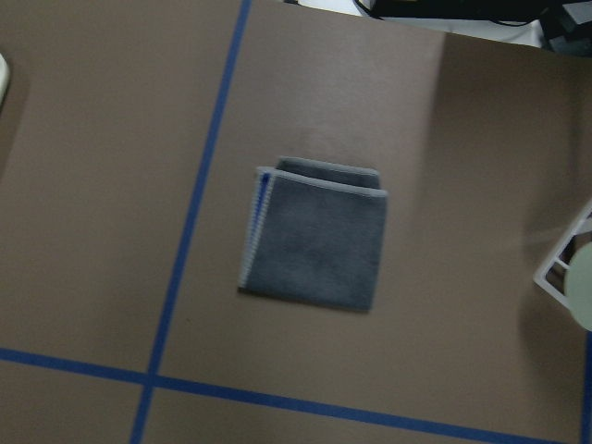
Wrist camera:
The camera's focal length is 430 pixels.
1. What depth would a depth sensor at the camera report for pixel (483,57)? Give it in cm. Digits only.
45.7
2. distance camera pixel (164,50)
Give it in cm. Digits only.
44.0
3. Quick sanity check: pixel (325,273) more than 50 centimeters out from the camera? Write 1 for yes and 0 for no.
0
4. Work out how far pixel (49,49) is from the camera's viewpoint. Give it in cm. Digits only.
43.4
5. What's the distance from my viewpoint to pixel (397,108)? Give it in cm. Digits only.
44.1
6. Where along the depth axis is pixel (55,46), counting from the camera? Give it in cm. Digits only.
43.5
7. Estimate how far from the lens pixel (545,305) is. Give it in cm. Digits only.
41.1
